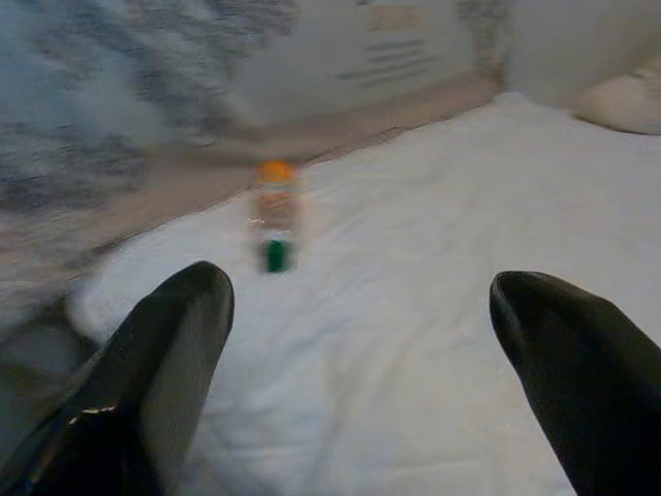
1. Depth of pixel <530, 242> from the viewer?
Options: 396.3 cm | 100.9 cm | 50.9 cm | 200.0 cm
50.9 cm
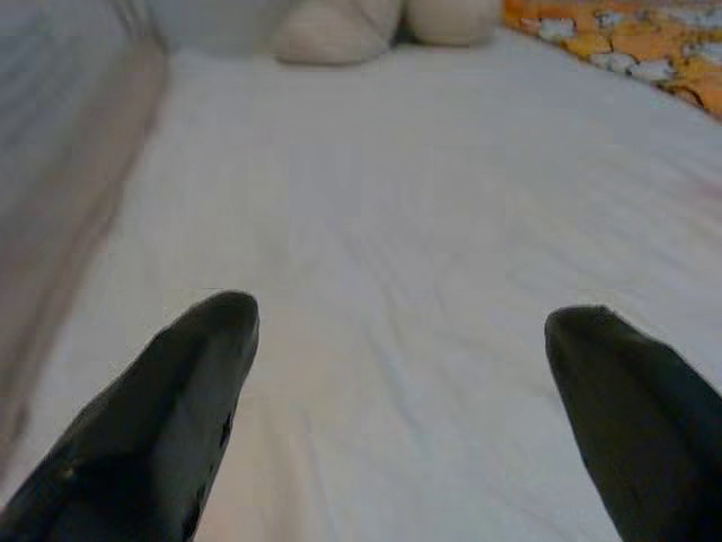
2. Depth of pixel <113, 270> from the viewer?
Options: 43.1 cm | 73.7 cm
43.1 cm
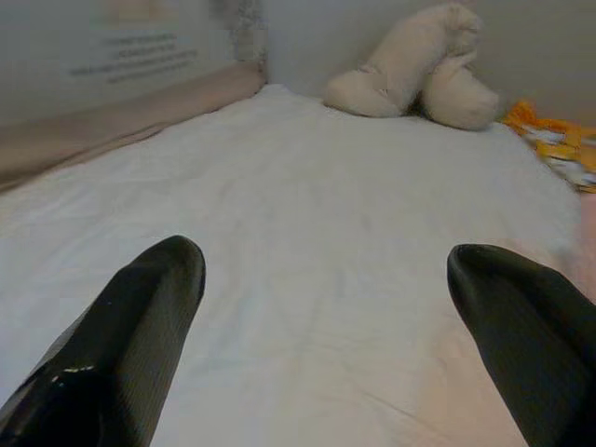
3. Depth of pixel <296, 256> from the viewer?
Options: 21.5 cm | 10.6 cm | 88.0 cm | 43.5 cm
43.5 cm
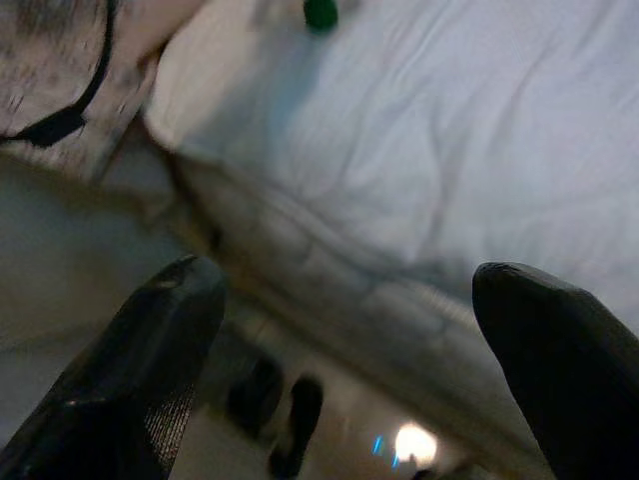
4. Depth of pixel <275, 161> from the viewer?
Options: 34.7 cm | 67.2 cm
34.7 cm
